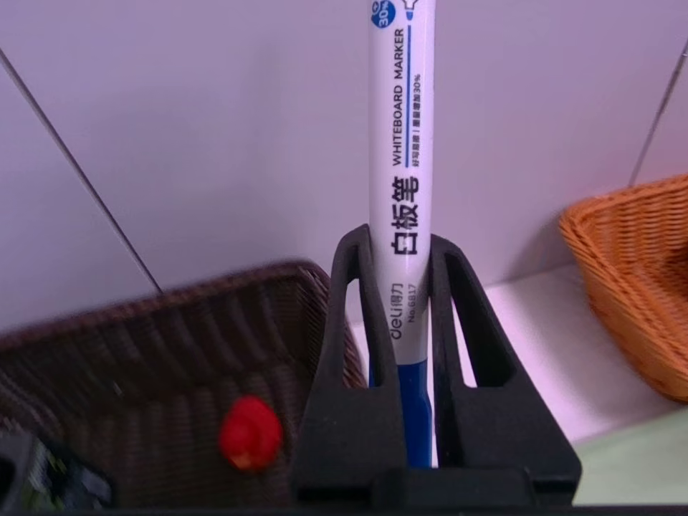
Question: In which direction, left or right, would the dark basket at 122,378 travel across the frame if it were taken away from the middle?
A: right
B: left
Answer: B

Question: Which border of the image, left or right, is nearer to the dark basket at 122,378?
A: right
B: left
Answer: B

